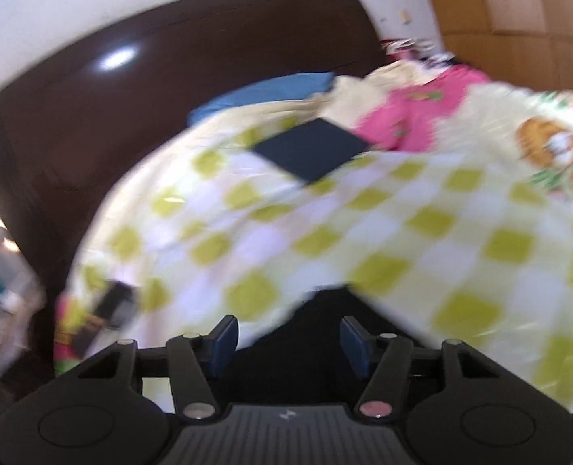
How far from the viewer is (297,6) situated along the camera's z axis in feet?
2.871

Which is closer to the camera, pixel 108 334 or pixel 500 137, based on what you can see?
pixel 108 334

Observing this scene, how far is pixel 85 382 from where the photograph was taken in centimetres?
5.4

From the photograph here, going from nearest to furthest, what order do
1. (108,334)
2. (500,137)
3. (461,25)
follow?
(108,334)
(500,137)
(461,25)

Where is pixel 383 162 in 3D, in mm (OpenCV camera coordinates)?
(182, -134, 536)

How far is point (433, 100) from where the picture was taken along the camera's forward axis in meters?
0.700

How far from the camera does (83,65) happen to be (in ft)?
1.929

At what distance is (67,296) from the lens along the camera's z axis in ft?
1.557

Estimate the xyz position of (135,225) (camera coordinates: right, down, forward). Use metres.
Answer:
(-0.285, -0.017, 0.518)

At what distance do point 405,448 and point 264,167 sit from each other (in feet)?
1.749

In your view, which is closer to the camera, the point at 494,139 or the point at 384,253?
the point at 384,253

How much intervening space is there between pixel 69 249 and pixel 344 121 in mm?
762

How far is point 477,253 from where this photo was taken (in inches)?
11.05

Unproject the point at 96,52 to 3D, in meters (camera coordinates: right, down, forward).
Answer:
(-0.528, -0.513, 0.599)

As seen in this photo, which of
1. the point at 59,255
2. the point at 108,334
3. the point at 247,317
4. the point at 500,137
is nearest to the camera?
the point at 247,317

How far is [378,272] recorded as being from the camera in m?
0.310

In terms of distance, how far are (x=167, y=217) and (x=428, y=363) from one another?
1.697ft

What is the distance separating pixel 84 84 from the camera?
1.966ft

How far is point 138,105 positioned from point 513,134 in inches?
35.58

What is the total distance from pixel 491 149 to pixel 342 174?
313mm

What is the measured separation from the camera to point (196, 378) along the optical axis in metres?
0.065

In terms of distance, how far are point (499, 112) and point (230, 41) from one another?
2.536ft

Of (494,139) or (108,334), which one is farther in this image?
(494,139)
